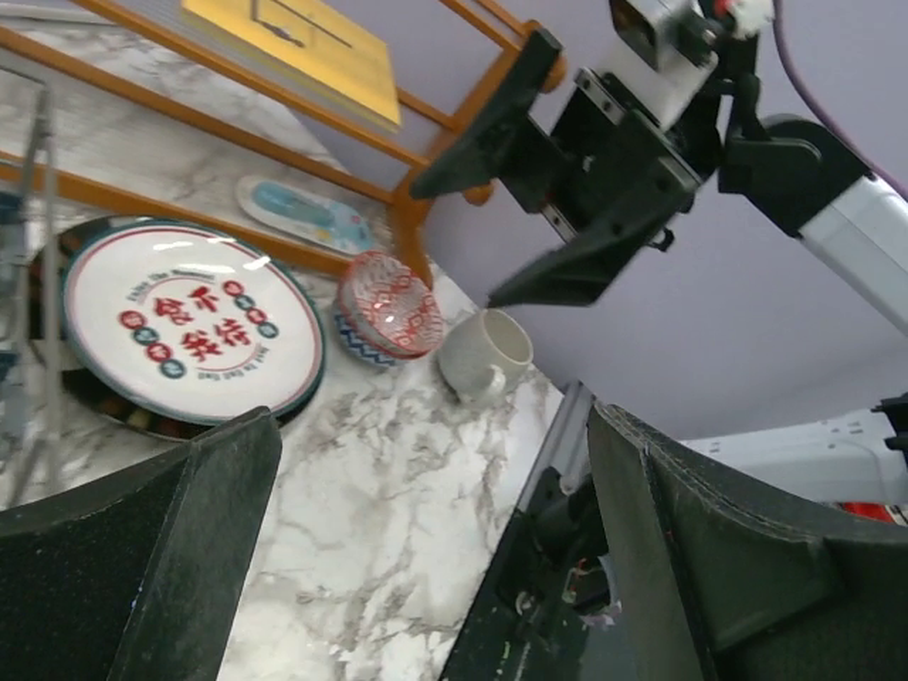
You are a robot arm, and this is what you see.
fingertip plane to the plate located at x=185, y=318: 0.223 metres
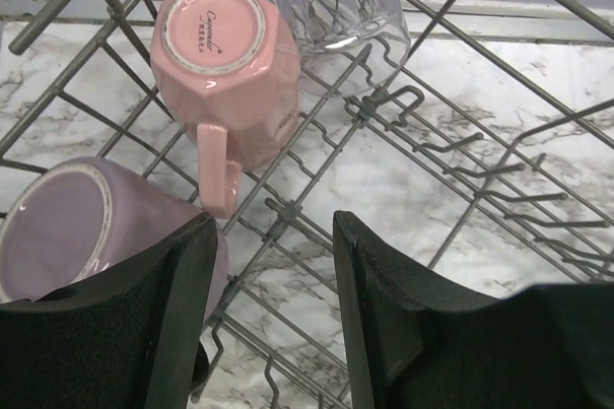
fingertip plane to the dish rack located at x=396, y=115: 0.179 metres
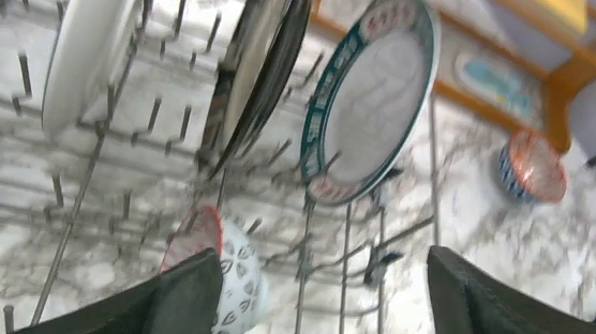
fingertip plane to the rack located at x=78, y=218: 0.141 metres
